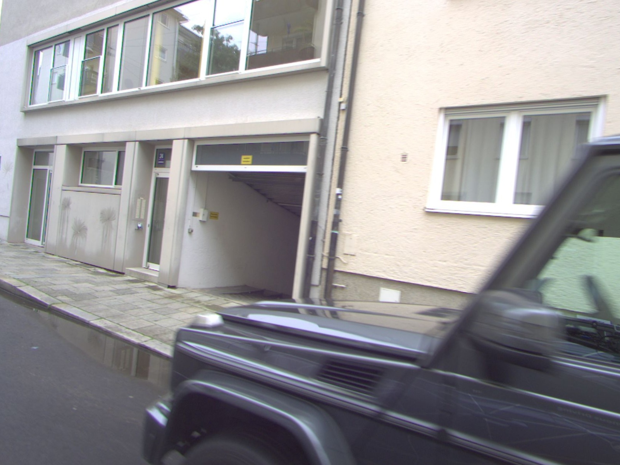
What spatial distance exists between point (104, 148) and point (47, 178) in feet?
10.1

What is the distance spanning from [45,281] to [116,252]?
173 centimetres

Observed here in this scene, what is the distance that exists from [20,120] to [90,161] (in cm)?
352

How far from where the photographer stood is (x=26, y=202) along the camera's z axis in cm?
1229

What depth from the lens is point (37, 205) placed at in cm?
1251

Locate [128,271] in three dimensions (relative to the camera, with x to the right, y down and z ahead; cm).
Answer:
(-395, 84, 851)

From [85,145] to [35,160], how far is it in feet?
11.5

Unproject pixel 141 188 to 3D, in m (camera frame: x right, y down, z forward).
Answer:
(-3.73, -0.92, 8.72)

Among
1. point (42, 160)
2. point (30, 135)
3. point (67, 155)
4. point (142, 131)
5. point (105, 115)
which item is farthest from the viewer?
point (42, 160)

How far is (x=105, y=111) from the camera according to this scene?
9.63 meters

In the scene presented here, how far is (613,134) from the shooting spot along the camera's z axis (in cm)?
98

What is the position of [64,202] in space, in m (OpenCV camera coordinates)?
(-6.29, -0.72, 10.18)

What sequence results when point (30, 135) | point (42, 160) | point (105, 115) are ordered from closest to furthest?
point (105, 115)
point (30, 135)
point (42, 160)

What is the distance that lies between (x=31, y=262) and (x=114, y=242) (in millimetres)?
1901

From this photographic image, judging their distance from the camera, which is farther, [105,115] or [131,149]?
[105,115]

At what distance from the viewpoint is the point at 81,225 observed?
965 centimetres

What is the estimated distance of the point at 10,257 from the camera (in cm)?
931

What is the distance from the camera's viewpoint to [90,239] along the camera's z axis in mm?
9406

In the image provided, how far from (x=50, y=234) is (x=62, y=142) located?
2.36 m

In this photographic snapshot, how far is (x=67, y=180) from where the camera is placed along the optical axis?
10.4 metres

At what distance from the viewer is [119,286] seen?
7.34 m

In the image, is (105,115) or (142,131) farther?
(105,115)
